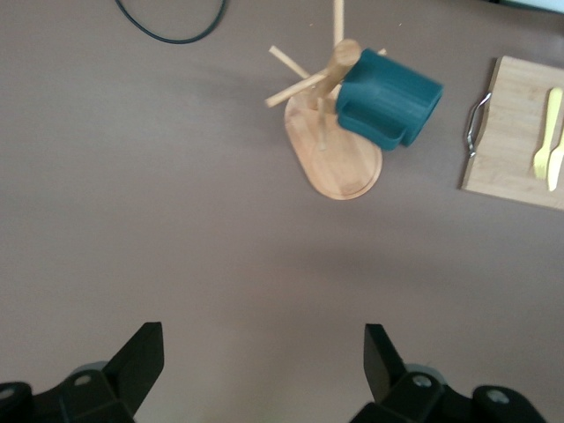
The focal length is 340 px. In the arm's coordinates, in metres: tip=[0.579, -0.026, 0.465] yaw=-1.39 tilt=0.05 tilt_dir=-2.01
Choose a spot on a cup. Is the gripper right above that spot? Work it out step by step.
Cup: at (388, 101)
Where the gripper would land: (268, 218)
Gap right in the image ≈ 0.128 m
Gap up in the image ≈ 0.154 m
Image right, in the arm's axes = (cos(yaw), sin(yaw)) = (cos(-1.39), sin(-1.39)) = (0.180, -0.984)
Image up, in the arm's axes = (-sin(yaw), cos(yaw)) = (0.984, 0.180)
Move = gap right * image right + gap up * image up = 0.128 * (0.180, -0.984) + 0.154 * (0.984, 0.180) = (0.175, -0.098) m
Goal = tip + move = (0.579, -0.026) + (0.175, -0.098) = (0.754, -0.124) m
Distance to move = sqrt(0.175^2 + (-0.098)^2) = 0.201 m
Lined up (within 0.02 m)? 0.201 >= 0.02, so no
